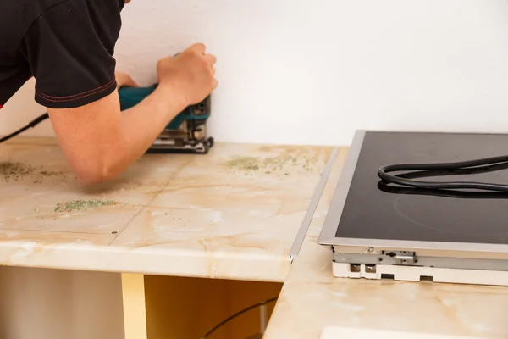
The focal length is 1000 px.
Prompt: Quick one: depth of the jigsaw power tool at pixel (178,127)?
Response: It's roughly 177 cm from the lens.

